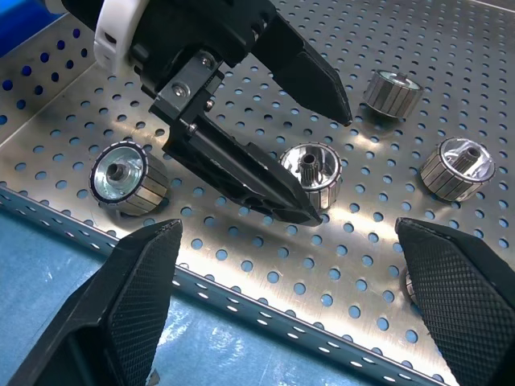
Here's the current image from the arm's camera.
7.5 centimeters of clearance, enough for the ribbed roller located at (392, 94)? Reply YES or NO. YES
